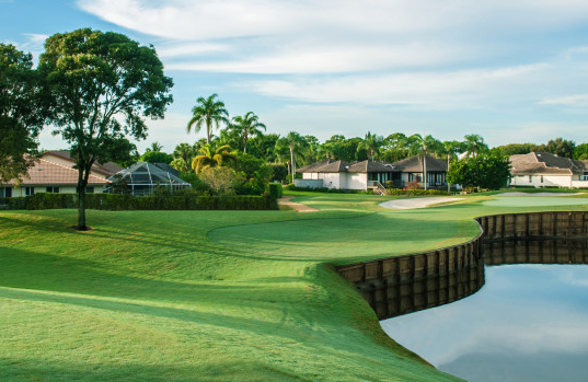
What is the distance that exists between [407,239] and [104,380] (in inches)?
1060

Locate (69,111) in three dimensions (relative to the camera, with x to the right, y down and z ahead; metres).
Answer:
(-12.02, -4.28, 30.60)

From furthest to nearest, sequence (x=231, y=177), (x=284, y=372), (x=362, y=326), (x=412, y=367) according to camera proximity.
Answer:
1. (x=231, y=177)
2. (x=362, y=326)
3. (x=412, y=367)
4. (x=284, y=372)

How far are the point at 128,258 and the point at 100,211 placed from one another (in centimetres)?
1573

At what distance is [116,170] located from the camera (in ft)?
260

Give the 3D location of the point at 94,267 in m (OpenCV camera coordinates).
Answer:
(-8.10, 3.12, 23.16)

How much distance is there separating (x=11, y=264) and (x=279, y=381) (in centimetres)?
1959

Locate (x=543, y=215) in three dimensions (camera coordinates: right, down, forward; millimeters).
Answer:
(21195, 2052, 46977)

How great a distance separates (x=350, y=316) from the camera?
16098mm

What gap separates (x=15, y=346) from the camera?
828cm

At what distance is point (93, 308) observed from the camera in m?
12.5

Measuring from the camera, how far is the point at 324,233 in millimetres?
34946

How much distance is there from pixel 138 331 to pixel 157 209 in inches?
1601

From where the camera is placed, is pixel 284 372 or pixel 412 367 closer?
pixel 284 372

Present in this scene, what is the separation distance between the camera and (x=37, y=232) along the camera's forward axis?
29.0 m

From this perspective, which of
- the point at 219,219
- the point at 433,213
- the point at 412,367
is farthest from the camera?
the point at 433,213

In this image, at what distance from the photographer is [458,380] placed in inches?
441

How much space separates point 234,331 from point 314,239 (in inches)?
837

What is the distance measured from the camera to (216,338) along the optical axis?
979 centimetres

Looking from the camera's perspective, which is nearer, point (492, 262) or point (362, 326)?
point (362, 326)

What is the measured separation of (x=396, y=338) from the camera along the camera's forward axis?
1849 centimetres

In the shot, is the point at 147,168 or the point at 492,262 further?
the point at 147,168

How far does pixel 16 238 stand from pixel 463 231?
25.3 meters
